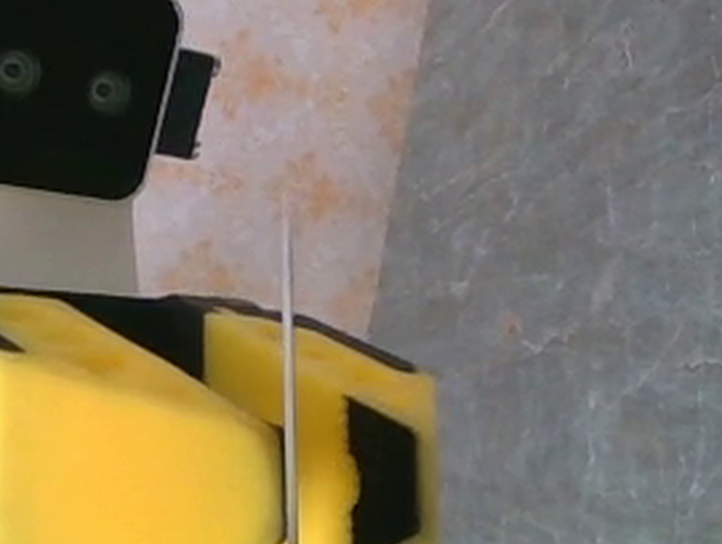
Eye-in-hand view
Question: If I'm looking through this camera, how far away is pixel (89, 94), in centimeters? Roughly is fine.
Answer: 19 centimeters

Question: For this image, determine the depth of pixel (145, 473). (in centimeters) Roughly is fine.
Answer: 12 centimeters

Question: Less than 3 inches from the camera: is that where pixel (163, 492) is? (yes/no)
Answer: no

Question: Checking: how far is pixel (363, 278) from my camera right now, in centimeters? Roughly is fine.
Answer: 73 centimeters

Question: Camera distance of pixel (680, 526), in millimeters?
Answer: 371 millimeters

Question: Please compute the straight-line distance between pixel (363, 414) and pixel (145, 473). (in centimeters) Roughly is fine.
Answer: 4 centimeters

